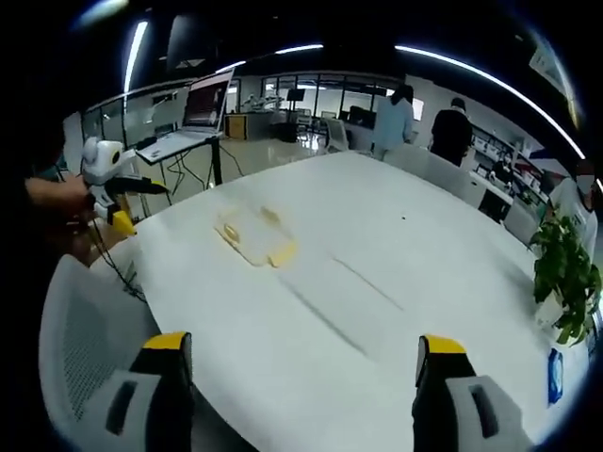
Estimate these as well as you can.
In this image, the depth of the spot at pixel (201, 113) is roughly 22.0 inches.
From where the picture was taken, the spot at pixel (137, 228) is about 15.0 inches away.
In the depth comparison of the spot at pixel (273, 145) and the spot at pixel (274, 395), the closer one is the spot at pixel (274, 395).
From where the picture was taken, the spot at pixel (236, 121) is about 160.6 inches away.
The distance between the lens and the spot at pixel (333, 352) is 9.0 inches.
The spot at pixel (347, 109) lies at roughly 175.2 inches from the camera.
